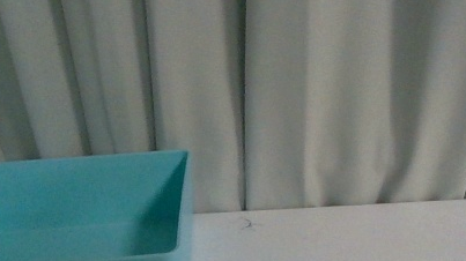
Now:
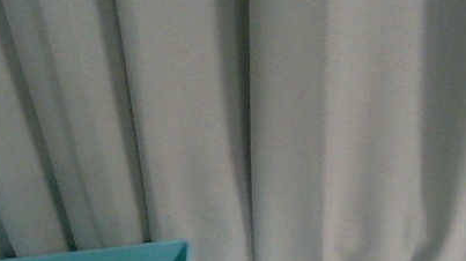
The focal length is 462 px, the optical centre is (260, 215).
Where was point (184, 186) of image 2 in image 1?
[187, 98]
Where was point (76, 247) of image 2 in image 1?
[92, 154]
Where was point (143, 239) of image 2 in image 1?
[150, 149]
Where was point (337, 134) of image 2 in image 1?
[317, 57]
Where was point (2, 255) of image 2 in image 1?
[28, 158]
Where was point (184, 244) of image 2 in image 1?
[185, 153]
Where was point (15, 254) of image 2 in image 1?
[40, 157]
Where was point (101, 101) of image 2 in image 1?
[121, 15]
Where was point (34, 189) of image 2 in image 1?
[59, 95]
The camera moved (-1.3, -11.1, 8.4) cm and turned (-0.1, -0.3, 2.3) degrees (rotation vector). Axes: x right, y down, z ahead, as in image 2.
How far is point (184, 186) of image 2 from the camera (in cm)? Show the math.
Match in image 1: (187, 98)
Lens distortion: small
Without the rotation = (187, 98) rotated by (0.1, 0.3, -2.3) degrees = (185, 100)
Shift in y = 100 - 186 = -86 px
Pixels from centre = 100 - 215 = -115 px
Depth = (focal length * move down - pixels from centre * move ahead) / shift = (462 * (-11.1) - (-115) * 8.4) / (-86) = (-5128.2 - (-966)) / (-86) = -4162.2 / (-86) = 48.4 cm
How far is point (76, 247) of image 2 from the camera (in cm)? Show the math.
Match in image 1: (92, 154)
Lens distortion: small
Without the rotation = (92, 154) rotated by (0.1, 0.3, -2.3) degrees = (92, 160)
Shift in y = 160 - 247 = -87 px
Pixels from centre = 160 - 215 = -55 px
Depth = (focal length * move down - pixels from centre * move ahead) / shift = (462 * (-11.1) - (-55) * 8.4) / (-87) = (-5128.2 - (-462)) / (-87) = -4666.2 / (-87) = 53.6 cm
